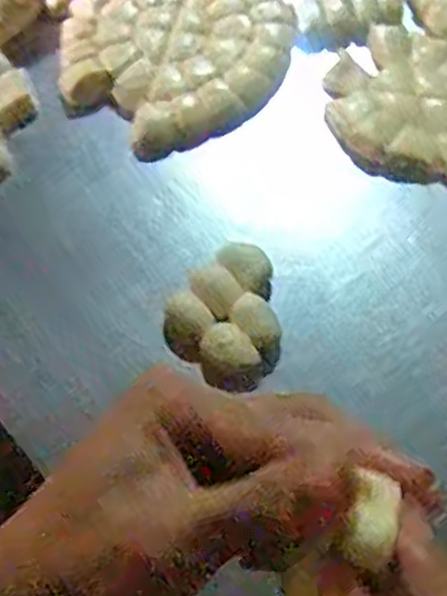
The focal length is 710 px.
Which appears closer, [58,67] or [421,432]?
[421,432]

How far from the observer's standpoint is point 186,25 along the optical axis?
70.3 centimetres

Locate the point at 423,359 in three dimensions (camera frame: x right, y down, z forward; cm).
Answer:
(16.0, 4.9, 55.8)

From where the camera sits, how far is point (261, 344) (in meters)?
0.581

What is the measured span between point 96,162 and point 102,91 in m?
0.070

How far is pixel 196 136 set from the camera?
0.675 m

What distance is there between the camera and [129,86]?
68.2cm

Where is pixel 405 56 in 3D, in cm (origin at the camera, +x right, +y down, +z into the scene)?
(17.4, -22.9, 68.7)

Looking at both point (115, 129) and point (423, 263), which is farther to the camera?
point (115, 129)

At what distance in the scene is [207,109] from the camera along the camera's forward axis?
68.0cm

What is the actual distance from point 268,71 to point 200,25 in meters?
0.077

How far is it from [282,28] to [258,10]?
0.028 meters

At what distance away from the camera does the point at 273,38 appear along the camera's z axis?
0.708 metres

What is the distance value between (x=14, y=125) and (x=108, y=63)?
0.104 metres

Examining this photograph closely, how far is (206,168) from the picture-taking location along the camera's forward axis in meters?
0.668

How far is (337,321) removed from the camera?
0.585 metres

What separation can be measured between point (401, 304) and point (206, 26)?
0.331 m

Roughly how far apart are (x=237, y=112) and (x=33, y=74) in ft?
0.643

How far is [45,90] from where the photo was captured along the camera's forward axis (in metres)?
0.689

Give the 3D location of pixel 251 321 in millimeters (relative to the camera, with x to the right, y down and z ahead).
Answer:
(23, 19, 578)
